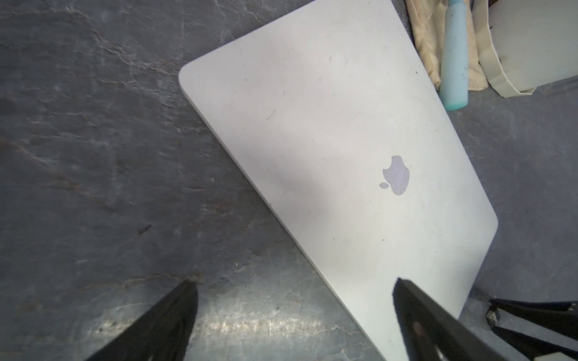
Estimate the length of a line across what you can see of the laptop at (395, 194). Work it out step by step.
Real span: about 30.6 cm
Opposite edges: (269, 23), (468, 291)
Span in the image = sqrt((468 - 269)^2 + (291 - 23)^2) = 334 px
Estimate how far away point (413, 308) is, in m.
0.08
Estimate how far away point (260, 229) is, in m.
0.14
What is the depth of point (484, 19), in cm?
27.0
